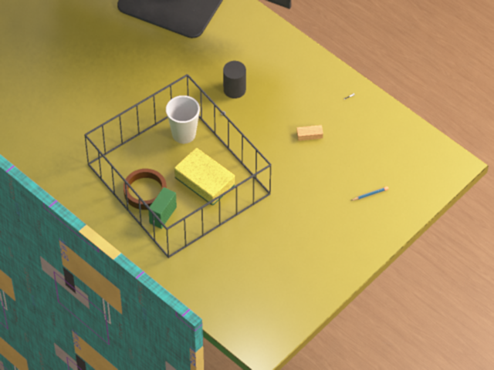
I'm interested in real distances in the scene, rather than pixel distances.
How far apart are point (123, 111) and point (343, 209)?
1.833 feet

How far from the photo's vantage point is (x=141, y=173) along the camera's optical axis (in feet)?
13.903

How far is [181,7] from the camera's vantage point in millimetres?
4518

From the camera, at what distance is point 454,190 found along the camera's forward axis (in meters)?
4.239

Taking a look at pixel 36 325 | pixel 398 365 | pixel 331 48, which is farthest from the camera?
pixel 331 48

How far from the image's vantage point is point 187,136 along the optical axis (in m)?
4.281

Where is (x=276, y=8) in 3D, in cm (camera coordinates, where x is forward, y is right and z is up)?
(541.6, 8.3, 49.8)

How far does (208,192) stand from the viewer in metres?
4.188

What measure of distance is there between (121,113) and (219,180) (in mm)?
260

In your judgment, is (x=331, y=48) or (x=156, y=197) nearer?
(x=156, y=197)

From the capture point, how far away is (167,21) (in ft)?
14.745

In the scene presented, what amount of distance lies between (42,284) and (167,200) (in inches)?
14.37

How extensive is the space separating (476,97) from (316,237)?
4.013 feet

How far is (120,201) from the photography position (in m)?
4.214

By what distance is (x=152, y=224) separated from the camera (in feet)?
13.726

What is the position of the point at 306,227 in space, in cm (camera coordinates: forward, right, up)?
(418.3, 13.0, -9.3)

